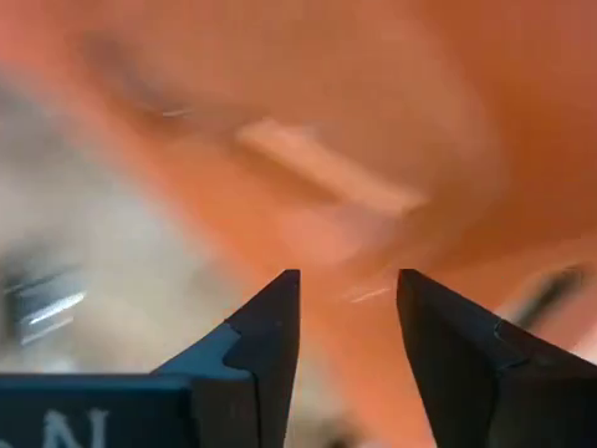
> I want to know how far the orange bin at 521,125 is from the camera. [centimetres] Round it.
24 centimetres
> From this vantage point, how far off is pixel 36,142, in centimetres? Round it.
24 centimetres
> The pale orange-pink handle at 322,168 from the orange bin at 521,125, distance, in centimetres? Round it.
13 centimetres
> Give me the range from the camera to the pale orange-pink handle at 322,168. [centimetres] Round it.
25 centimetres
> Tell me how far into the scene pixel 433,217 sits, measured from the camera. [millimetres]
263 millimetres
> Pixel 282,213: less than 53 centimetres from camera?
yep
